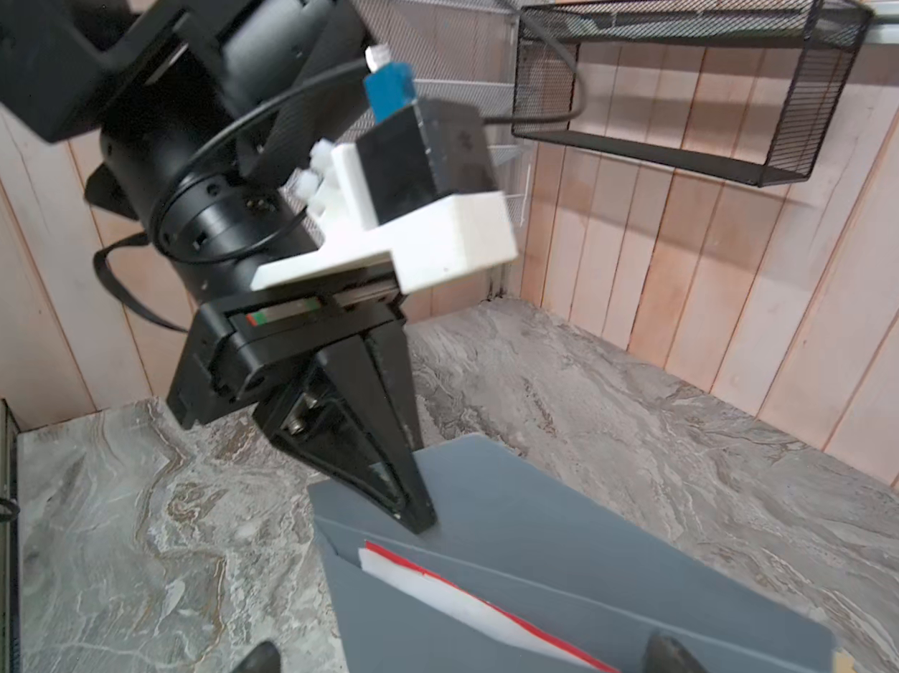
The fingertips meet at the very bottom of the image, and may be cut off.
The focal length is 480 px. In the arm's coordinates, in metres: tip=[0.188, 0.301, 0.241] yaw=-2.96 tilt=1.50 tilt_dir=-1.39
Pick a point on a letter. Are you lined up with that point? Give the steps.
Letter: at (457, 599)
Where the gripper would land if it went straight down: below the picture
Offset right in the picture ≈ -0.005 m
Offset up in the picture ≈ 0.072 m
Picture right, in the arm's axes = (cos(yaw), sin(yaw)) = (cos(-2.96), sin(-2.96)) = (-0.984, -0.181)
Picture up, in the arm's axes = (-sin(yaw), cos(yaw)) = (0.181, -0.984)
Move = offset right × picture right + offset up × picture up = -0.005 × (-0.984, -0.181) + 0.072 × (0.181, -0.984) = (0.018, -0.070) m
Target = tip + move = (0.188, 0.301) + (0.018, -0.070) = (0.206, 0.231) m
Distance to move = √(0.018² + (-0.070)²) = 0.072 m
Lined up (within 0.02 m)? 0.072 ≥ 0.02, so no
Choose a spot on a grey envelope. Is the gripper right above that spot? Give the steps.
Grey envelope: at (518, 537)
Where the gripper would land if it went straight down: below the picture
Offset right in the picture ≈ 0.018 m
Offset up in the picture ≈ 0.074 m
Picture right, in the arm's axes = (cos(yaw), sin(yaw)) = (cos(-2.96), sin(-2.96)) = (-0.984, -0.181)
Picture up, in the arm's axes = (-sin(yaw), cos(yaw)) = (0.181, -0.984)
Move = offset right × picture right + offset up × picture up = 0.018 × (-0.984, -0.181) + 0.074 × (0.181, -0.984) = (-0.004, -0.076) m
Target = tip + move = (0.188, 0.301) + (-0.004, -0.076) = (0.184, 0.225) m
Distance to move = √((-0.004)² + (-0.076)²) = 0.076 m
Lined up (within 0.02 m)? 0.076 ≥ 0.02, so no
